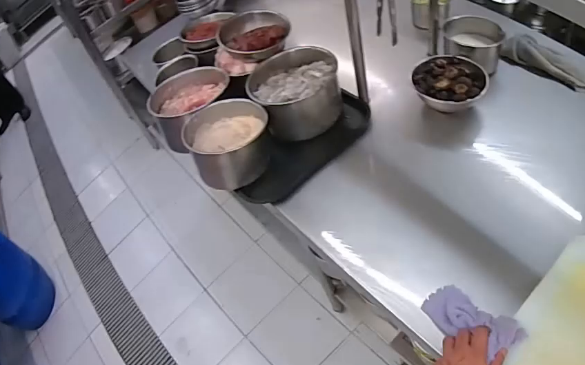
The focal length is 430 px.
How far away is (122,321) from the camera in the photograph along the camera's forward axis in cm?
183.0

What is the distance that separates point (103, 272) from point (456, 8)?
1994mm

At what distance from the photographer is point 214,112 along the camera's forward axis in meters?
0.95

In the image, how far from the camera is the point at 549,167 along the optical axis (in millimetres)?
858

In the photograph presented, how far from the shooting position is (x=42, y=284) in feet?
6.05

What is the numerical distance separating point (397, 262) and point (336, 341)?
0.91 m

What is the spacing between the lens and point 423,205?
2.664 feet

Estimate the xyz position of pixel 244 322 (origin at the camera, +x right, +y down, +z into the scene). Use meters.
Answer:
(-0.212, 0.559, 1.674)

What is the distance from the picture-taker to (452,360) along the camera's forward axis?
0.54 m

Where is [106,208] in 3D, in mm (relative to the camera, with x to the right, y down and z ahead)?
(-1108, 103, 2337)

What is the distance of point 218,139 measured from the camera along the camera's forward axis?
94.4 cm

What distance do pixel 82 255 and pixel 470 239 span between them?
2.12m

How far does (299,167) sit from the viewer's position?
919mm

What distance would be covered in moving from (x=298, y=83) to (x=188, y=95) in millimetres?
320

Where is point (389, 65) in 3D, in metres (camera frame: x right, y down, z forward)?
(0.240, -0.313, 1.071)

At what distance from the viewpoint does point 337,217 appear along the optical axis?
0.83 metres
